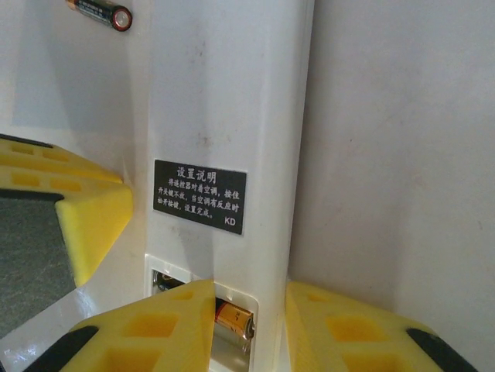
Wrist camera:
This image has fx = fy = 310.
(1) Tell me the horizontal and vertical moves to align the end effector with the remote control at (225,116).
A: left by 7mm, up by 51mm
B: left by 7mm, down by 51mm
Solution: A
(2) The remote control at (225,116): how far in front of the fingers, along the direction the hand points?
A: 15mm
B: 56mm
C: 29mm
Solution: A
